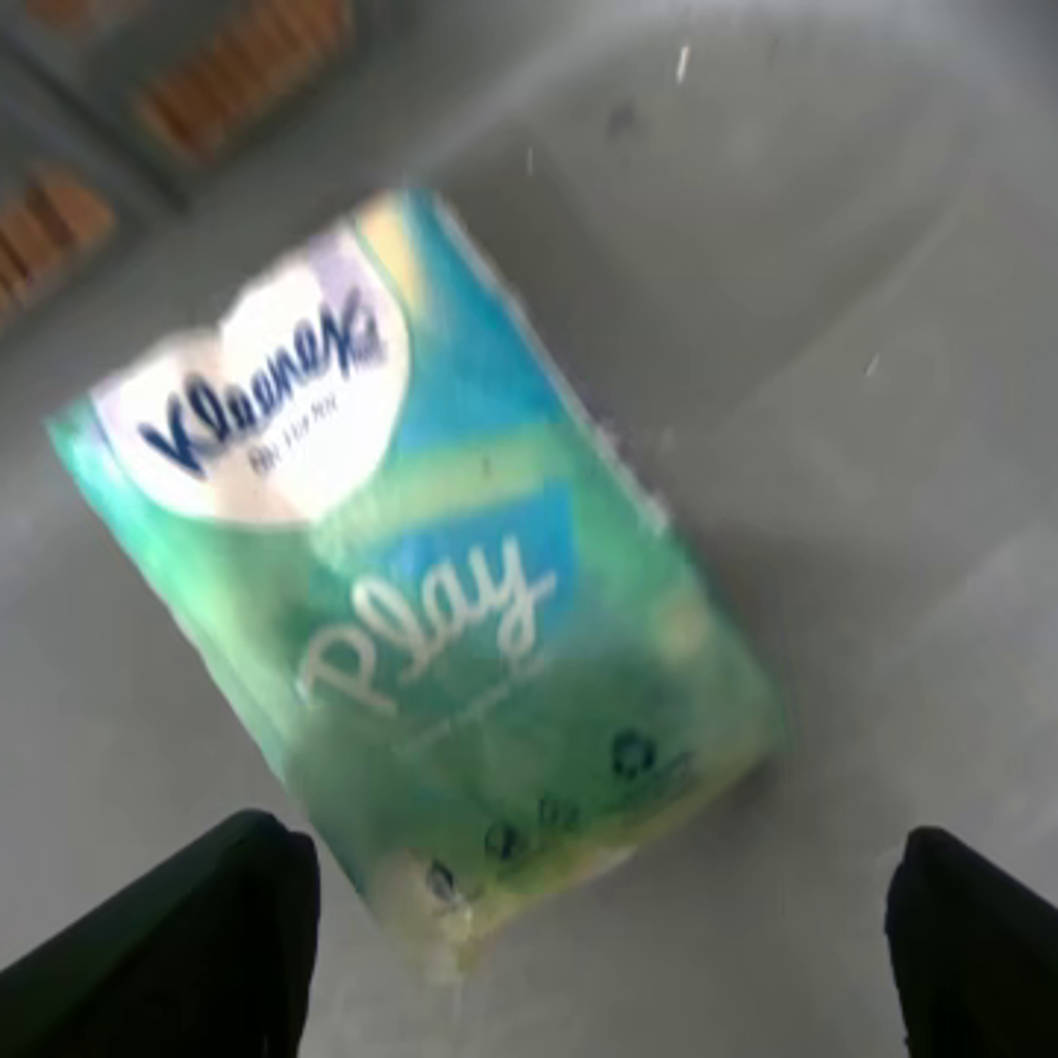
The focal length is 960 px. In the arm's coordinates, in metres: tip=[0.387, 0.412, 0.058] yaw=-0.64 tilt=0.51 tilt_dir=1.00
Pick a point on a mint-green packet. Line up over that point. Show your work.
Mint-green packet: at (386, 524)
Going straight down, the gripper lands at: (587, 857)
Error right in the image ≈ -0.021 m
Error up in the image ≈ 0.035 m
Image right, in the arm's axes = (cos(yaw), sin(yaw)) = (cos(-0.64), sin(-0.64)) = (0.802, -0.597)
Image up, in the arm's axes = (-sin(yaw), cos(yaw)) = (0.597, 0.802)
Move = error right × image right + error up × image up = -0.021 × (0.802, -0.597) + 0.035 × (0.597, 0.802) = (0.004, 0.041) m
Goal = tip + move = (0.387, 0.412) + (0.004, 0.041) = (0.391, 0.453) m
Distance to move = √(0.004² + 0.041²) = 0.041 m
Lined up before moving (within 0.02 m)? 0.041 ≥ 0.02, so no
